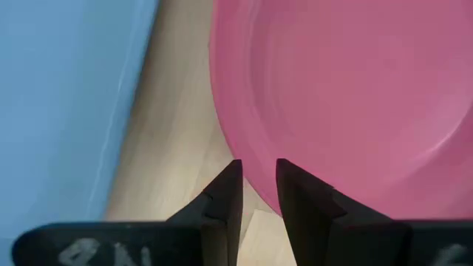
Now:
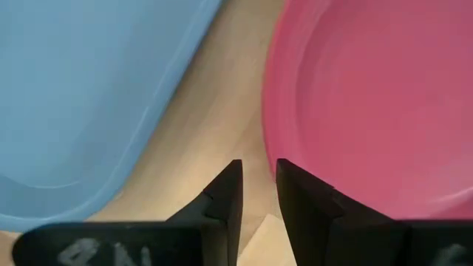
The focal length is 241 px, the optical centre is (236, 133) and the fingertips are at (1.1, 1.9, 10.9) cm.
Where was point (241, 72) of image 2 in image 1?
[194, 78]
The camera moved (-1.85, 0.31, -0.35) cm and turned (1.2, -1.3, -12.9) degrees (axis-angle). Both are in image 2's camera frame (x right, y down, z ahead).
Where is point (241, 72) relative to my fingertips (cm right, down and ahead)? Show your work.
Match in image 1: (194, 78)
Lens distortion: small
Without the rotation = (194, 78) rotated by (-1.2, 1.3, 12.9) degrees = (212, 76)
Shift in x = 212 - 241 = -29 px
Pixels from centre = 212 - 236 = -24 px
Depth = (focal length × move right - pixels from centre × move ahead) / shift = (241 × (-1.85) - (-24) × (-0.35)) / (-29) = (-445.85 - 8.4) / (-29) = -454.25 / (-29) = 15.7 cm
Right of the camera = (x - centre x) × depth / focal length = (241 - 236) × 15.7 / 241 = 0.3 cm
Down from the camera = (y - centre y) × depth / focal length = (72 - 133) × 15.7 / 241 = -4.0 cm
Offset = (right, down, depth) - fingertips = (0.3, -4.0, 15.7) - (1.1, 1.9, 10.9) = (-0.8, -5.9, 4.8) cm
Between the fingers? no
